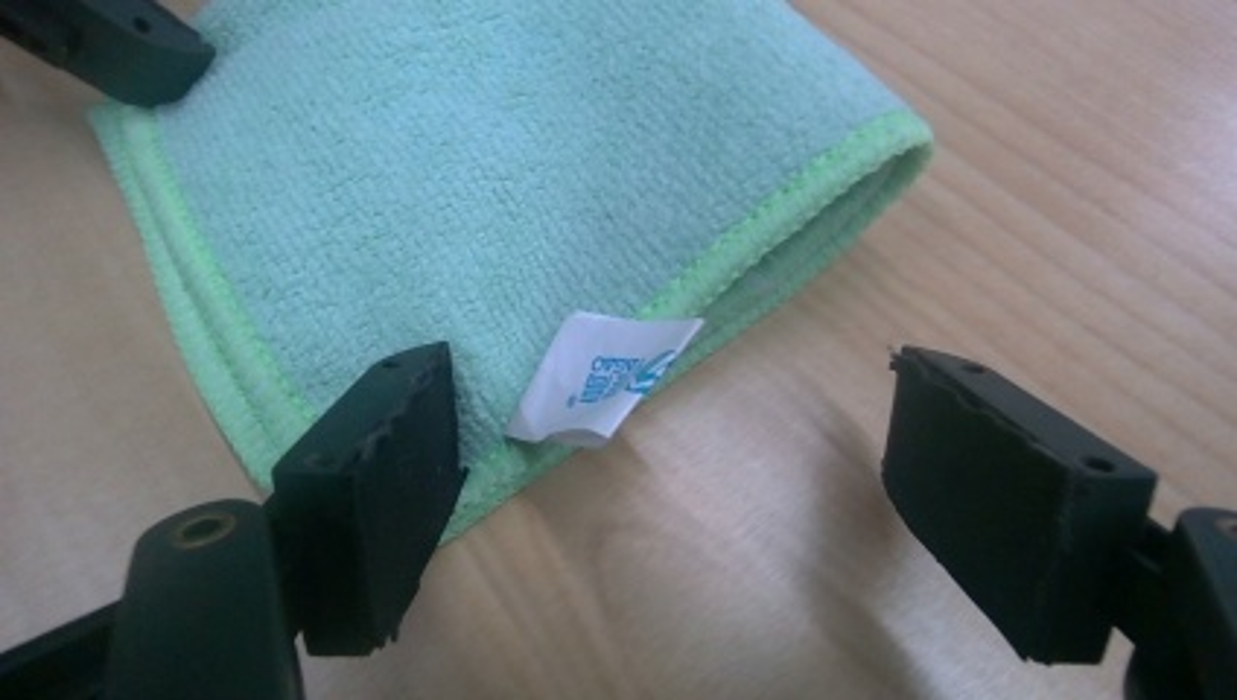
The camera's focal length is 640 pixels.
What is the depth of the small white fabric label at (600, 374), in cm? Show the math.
Physical size ≈ 1.5 cm
Endpoints: (554, 340), (636, 401)
Size in pixels = √((636 − 554)² + (401 − 340)²) = 102 px
Depth = focal length × physical size ÷ size in pixels = 640 × 1.5 ÷ 102 = 9.4 cm
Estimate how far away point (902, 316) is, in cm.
12.1
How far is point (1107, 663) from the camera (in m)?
0.084
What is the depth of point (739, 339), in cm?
11.8
